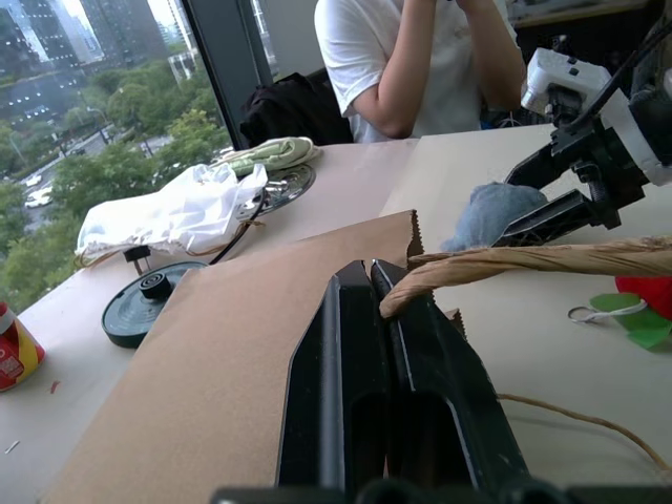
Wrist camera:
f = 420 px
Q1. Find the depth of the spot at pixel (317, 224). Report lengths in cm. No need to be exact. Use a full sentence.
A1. The range from the camera to the spot at pixel (317, 224) is 50cm.

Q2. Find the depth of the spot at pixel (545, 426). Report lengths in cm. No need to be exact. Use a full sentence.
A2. The range from the camera to the spot at pixel (545, 426) is 22cm.

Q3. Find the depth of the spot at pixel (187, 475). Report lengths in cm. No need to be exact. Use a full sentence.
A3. The range from the camera to the spot at pixel (187, 475) is 14cm.

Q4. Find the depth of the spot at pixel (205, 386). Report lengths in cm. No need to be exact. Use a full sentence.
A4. The range from the camera to the spot at pixel (205, 386) is 16cm.

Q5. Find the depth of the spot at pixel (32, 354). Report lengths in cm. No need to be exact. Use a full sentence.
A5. The range from the camera to the spot at pixel (32, 354) is 40cm.

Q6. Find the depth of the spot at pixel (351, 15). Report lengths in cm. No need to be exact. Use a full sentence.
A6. The range from the camera to the spot at pixel (351, 15) is 78cm.

